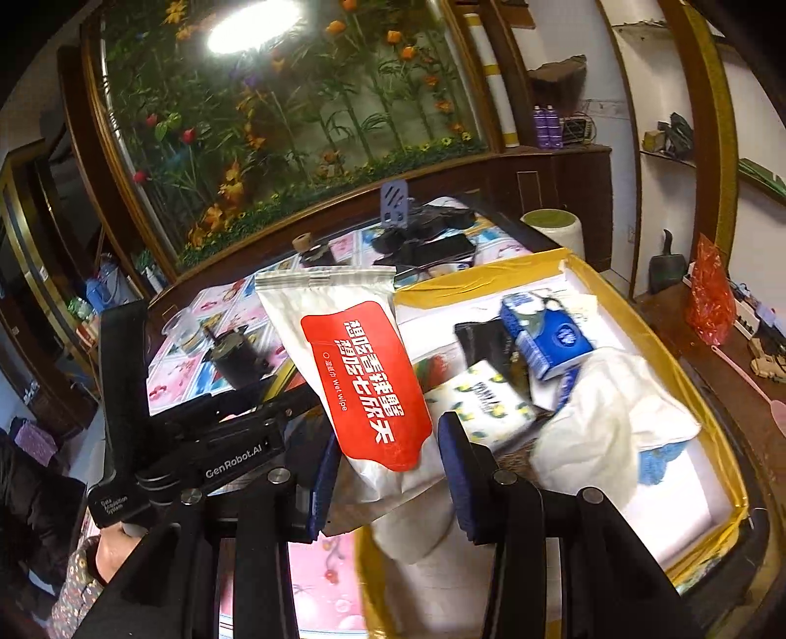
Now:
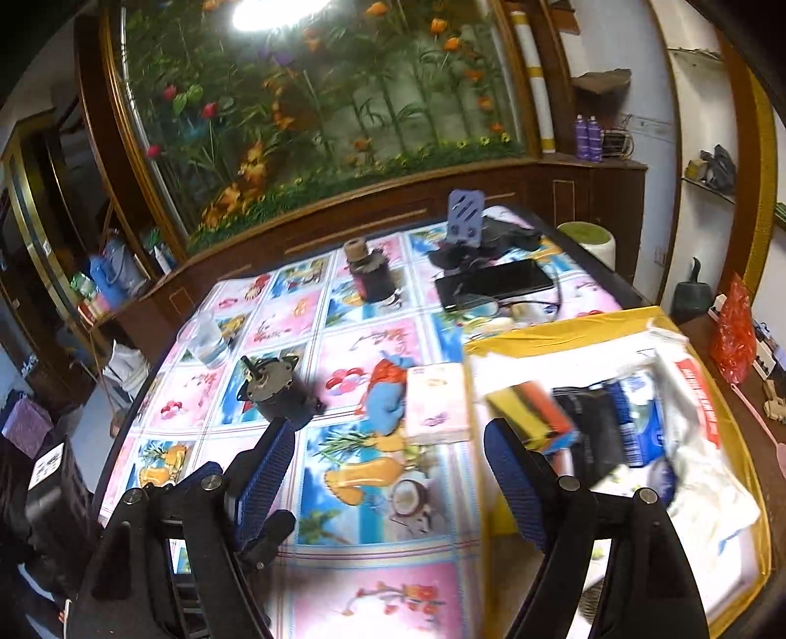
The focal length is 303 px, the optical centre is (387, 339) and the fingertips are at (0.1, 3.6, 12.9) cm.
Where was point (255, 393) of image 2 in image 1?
[215, 356]
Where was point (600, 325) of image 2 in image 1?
[506, 272]
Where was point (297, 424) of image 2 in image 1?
[249, 380]
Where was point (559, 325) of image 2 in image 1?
[464, 274]
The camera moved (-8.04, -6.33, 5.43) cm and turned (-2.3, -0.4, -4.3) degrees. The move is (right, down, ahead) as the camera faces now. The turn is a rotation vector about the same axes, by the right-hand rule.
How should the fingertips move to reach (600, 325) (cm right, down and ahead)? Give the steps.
In image 1: (506, 272)
Lens distortion: too large to triangulate
Estimated depth ≈ 25.4 cm
Right of the camera ≈ 21.7 cm
Down from the camera ≈ -1.4 cm
Offset = (right, down, depth) - fingertips = (21.7, -1.4, 25.4) - (0.1, 3.6, 12.9) = (21.6, -5.0, 12.5) cm
Is that point where the fingertips would close? no
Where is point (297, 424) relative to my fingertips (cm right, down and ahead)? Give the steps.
In image 1: (249, 380)
Lens distortion: small
Without the rotation = (249, 380) rotated by (2.3, 0.4, 4.3) degrees = (250, 357)
Disparity in y = 357 - 424 = -67 px
Pixels from centre = 357 - 339 = 18 px
Depth = (focal length * move down - pixels from centre * move ahead) / disparity = (303 * (-6.33) - 18 * 5.43) / (-67) = (-1917.99 - 97.74) / (-67) = -2015.73 / (-67) = 30.1 cm
Right of the camera ≈ -9.6 cm
Down from the camera ≈ 9.0 cm
Offset = (right, down, depth) - fingertips = (-9.6, 9.0, 30.1) - (0.1, 3.6, 12.9) = (-9.7, 5.4, 17.2) cm
Is that point where the fingertips would close? no
